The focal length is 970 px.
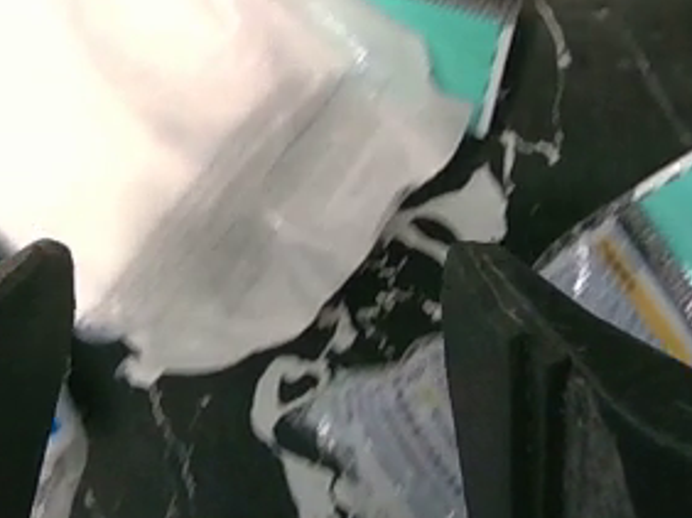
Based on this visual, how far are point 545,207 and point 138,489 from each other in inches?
4.45

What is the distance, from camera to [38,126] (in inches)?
7.33

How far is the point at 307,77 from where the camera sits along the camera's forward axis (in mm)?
161

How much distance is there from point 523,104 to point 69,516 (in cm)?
14.2

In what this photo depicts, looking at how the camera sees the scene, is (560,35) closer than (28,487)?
No

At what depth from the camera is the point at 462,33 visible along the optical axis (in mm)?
152

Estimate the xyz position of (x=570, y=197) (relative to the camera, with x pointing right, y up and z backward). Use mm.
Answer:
(39, 11, -169)

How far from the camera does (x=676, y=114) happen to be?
0.159 metres

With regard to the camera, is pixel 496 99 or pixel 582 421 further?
pixel 496 99

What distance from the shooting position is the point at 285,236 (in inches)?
6.91

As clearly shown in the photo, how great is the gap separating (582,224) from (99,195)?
0.295 feet

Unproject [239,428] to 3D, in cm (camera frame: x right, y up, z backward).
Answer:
(-2.2, -3.5, -20.7)

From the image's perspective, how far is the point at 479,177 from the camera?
0.568 feet

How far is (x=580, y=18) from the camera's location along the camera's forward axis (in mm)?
160

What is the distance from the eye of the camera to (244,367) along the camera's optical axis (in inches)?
7.96

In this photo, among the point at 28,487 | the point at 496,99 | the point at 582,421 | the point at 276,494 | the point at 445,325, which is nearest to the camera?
the point at 582,421

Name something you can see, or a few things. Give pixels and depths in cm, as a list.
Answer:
- white packet (138, 94): 17.4 cm
